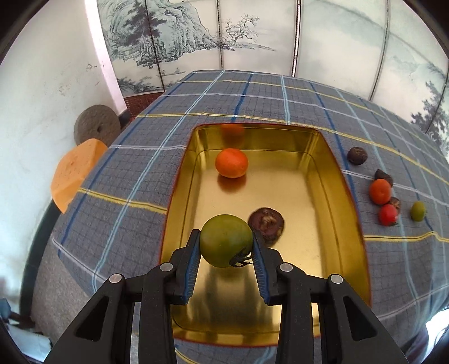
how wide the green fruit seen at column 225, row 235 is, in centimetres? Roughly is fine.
Measured across, the green fruit seen at column 225, row 235 comes to 4 centimetres.

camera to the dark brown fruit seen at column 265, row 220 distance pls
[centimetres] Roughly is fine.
In camera coordinates, the dark brown fruit seen at column 265, row 220 has a depth of 16 centimetres.

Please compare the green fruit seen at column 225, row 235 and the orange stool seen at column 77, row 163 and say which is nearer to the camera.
Comparing the green fruit seen at column 225, row 235 with the orange stool seen at column 77, row 163, the nearer to the camera is the green fruit.

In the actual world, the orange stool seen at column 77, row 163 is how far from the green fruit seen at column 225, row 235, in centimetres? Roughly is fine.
Measured point to point, the orange stool seen at column 77, row 163 and the green fruit seen at column 225, row 235 are 77 centimetres apart.

